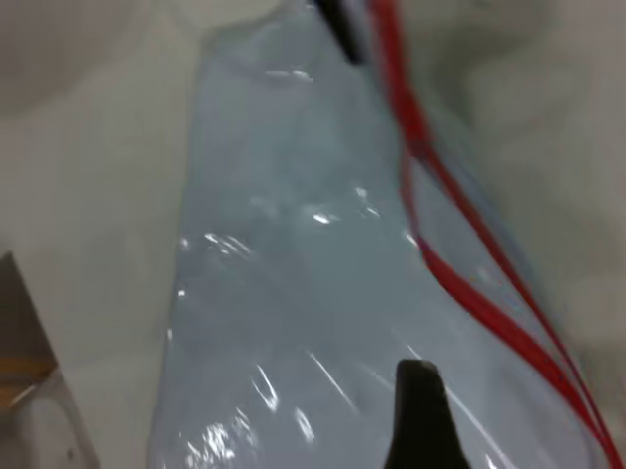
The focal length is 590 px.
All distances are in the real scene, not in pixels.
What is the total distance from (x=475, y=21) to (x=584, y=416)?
0.194m

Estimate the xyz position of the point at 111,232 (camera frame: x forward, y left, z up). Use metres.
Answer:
(0.360, 0.118, 0.005)

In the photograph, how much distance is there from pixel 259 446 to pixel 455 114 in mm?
190

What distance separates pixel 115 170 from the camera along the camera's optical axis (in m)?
0.370

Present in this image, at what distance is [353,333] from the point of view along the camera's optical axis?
289 mm

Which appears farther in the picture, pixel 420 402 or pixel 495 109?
pixel 495 109

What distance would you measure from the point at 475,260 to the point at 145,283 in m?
0.184

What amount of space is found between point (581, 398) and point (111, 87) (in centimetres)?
32.1

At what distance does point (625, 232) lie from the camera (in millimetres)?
257

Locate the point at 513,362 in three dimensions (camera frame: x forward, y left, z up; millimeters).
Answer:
(261, -89, -54)

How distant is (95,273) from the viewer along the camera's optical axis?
1.175ft

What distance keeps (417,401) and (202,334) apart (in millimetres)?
229

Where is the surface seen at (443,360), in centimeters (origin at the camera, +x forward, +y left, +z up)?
(27.1, -6.2, -5.5)

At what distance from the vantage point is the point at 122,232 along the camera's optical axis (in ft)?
1.172

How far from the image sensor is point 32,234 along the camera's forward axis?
38.5cm

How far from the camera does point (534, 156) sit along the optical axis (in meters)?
0.278

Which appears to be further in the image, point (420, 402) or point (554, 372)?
point (554, 372)

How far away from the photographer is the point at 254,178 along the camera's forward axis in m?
0.330

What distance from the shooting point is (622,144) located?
0.265m

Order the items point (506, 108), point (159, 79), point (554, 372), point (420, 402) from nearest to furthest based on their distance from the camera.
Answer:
point (420, 402) < point (554, 372) < point (506, 108) < point (159, 79)

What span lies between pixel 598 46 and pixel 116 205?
0.898 feet

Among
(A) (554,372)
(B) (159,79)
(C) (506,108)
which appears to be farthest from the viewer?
(B) (159,79)

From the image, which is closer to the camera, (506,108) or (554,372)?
(554,372)
